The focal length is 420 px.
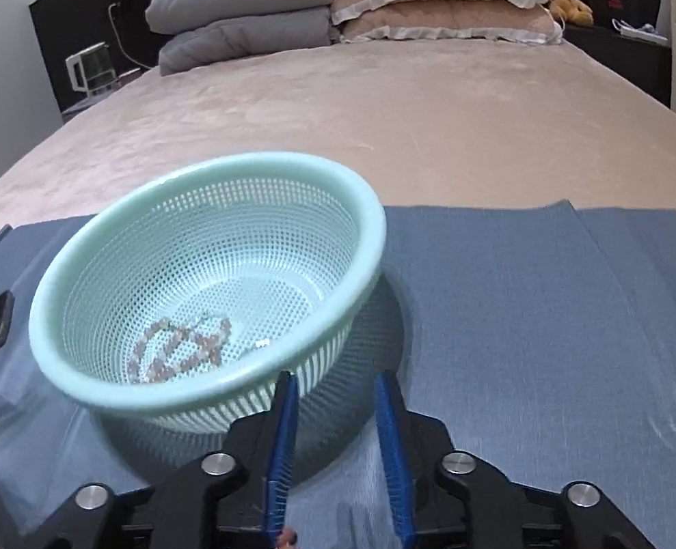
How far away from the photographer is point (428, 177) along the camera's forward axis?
384 millimetres

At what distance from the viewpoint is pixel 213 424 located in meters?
0.188

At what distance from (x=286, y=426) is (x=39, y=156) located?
1008 millimetres

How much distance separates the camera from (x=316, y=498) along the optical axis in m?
0.178

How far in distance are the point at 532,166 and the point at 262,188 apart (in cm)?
27.1

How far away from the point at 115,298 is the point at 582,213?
1.201ft

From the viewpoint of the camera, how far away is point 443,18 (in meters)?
1.053

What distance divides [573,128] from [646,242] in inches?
10.40

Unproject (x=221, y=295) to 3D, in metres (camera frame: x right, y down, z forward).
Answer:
(-0.082, 0.015, 0.291)

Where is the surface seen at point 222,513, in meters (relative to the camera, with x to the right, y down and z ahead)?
(-0.021, 0.043, 0.065)

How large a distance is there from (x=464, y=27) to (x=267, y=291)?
1.142m

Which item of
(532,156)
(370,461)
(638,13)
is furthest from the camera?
(638,13)

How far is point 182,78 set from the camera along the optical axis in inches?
42.23

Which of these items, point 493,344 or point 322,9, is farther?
point 322,9

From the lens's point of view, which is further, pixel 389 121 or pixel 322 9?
pixel 322 9

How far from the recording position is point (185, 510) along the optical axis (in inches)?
2.41

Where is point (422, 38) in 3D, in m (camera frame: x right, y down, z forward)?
(0.251, -0.698, 1.088)

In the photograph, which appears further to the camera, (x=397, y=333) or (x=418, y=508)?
(x=397, y=333)

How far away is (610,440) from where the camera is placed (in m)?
0.166

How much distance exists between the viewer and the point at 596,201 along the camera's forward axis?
1.071 feet

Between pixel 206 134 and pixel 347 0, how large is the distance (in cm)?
83.9

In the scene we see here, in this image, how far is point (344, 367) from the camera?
9.18 inches

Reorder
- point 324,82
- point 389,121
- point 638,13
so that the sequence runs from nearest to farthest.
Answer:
point 389,121 → point 324,82 → point 638,13
